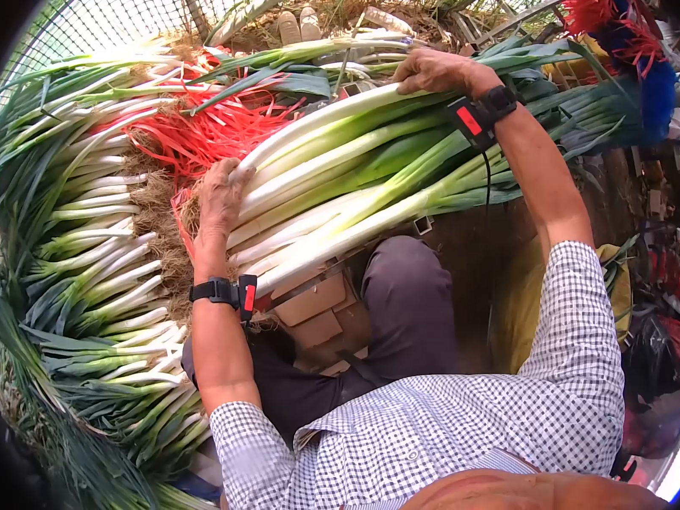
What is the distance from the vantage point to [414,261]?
34.4cm

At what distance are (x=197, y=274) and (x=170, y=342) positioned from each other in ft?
1.703

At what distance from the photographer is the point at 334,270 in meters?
0.630

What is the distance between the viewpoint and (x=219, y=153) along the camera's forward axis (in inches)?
28.71

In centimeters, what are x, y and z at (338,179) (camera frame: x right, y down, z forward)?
(-0.3, -13.2, 44.4)

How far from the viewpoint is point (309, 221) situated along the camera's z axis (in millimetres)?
440

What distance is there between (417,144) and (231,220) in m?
0.336

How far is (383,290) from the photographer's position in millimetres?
360

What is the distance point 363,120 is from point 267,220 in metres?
0.245

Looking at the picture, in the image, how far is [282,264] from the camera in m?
0.432

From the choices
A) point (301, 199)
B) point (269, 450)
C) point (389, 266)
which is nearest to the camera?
point (269, 450)

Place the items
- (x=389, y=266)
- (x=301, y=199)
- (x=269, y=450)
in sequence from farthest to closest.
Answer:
(x=301, y=199)
(x=389, y=266)
(x=269, y=450)

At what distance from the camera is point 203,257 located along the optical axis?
0.347 metres

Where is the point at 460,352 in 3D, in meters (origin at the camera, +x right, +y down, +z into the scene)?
(0.450, 0.372, 0.861)

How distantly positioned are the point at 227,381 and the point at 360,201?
333 millimetres

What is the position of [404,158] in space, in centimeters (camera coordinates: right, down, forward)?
(11.2, -16.9, 42.6)

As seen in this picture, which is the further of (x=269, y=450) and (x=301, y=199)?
(x=301, y=199)

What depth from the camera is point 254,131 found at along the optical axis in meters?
0.739

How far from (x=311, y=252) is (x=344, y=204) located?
3.81 inches

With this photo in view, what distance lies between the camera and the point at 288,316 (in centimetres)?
76.7

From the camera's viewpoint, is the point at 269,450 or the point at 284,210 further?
the point at 284,210

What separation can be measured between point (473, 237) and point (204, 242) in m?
0.829
